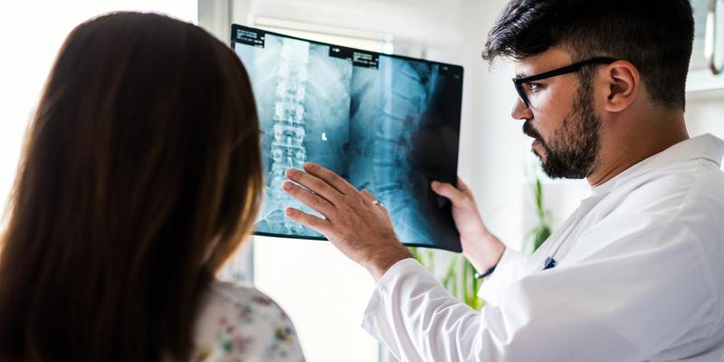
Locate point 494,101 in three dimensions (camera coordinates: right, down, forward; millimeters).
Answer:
(507, -303, 2484)

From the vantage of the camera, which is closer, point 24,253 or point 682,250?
point 24,253

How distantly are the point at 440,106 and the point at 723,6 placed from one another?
838 millimetres

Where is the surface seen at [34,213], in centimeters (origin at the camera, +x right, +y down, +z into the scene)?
(-32, 3, 63)

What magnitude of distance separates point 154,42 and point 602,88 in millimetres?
866

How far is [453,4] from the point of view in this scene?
2473mm

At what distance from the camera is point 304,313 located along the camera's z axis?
2254 millimetres

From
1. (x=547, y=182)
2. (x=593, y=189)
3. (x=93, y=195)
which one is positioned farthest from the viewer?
(x=547, y=182)

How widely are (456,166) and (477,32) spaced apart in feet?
3.77

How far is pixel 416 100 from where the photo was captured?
1489 millimetres

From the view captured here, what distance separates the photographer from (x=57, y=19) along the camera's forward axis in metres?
1.63

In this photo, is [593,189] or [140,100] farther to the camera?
[593,189]

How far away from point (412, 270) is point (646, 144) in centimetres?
50

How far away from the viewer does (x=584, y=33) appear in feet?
4.02

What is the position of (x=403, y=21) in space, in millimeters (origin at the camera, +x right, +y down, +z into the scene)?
(148, -574, 2336)

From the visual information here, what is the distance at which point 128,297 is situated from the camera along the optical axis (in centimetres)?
62

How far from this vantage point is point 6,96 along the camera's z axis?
1571 millimetres

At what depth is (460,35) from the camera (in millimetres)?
2498

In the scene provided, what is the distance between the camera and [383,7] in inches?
90.1

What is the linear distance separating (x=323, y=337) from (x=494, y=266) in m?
0.91

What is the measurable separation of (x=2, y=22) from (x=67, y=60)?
1.12m

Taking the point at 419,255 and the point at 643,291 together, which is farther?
the point at 419,255

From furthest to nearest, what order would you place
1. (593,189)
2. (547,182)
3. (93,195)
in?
(547,182) → (593,189) → (93,195)
